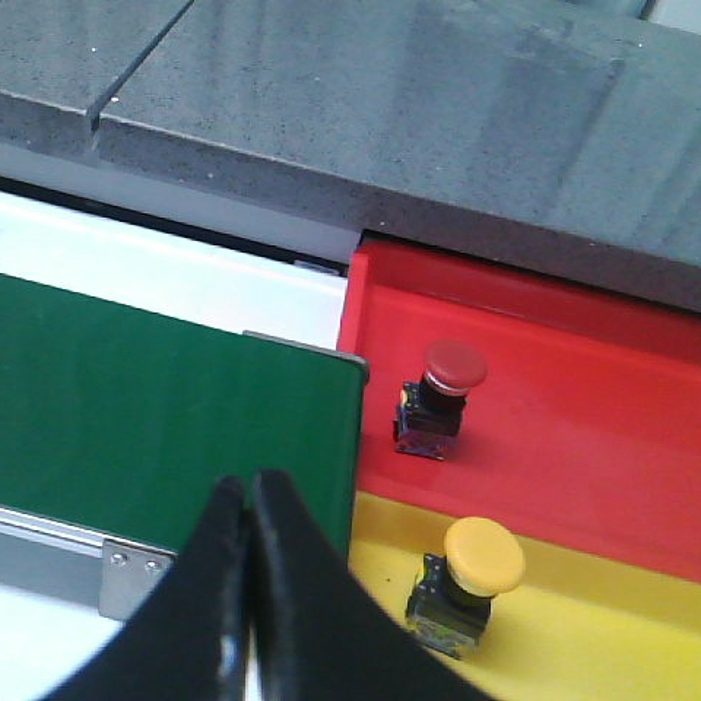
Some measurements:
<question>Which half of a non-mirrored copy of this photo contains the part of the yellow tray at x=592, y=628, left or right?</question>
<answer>right</answer>
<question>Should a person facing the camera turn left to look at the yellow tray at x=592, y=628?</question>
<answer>yes</answer>
